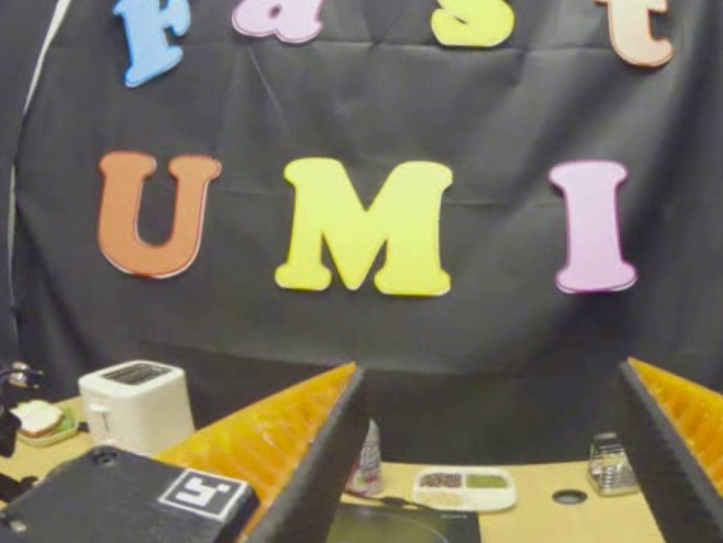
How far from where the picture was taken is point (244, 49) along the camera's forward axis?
108.1 cm

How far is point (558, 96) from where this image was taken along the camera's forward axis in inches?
37.49

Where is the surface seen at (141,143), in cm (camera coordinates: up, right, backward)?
(32.0, -56.3, -108.7)

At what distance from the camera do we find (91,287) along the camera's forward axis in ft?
3.559

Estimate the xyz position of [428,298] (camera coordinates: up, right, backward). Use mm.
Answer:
(-63, 135, -1000)

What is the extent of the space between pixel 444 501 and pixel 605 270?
1.995ft

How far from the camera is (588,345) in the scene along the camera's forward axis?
36.53 inches

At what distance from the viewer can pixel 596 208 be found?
92.1cm

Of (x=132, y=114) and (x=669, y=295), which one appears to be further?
(x=132, y=114)

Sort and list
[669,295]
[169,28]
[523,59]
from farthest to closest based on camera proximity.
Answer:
[169,28] → [523,59] → [669,295]

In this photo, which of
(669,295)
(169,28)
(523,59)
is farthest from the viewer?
(169,28)

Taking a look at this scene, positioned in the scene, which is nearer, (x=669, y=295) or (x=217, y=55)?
(x=669, y=295)

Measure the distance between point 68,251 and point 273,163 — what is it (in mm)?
617

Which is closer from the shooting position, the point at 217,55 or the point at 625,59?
the point at 625,59

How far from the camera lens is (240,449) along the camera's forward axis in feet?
0.363

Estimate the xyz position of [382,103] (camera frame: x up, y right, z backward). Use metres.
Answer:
(0.421, 0.038, -1.035)

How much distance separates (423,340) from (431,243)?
23.0 centimetres

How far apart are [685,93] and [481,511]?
1.063 metres

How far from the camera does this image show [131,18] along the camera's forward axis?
1.106 meters

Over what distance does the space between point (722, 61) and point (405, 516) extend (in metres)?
1.274

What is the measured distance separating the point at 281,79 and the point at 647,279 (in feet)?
3.221

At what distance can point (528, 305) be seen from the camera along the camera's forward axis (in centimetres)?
95.6

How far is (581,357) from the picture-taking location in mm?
931
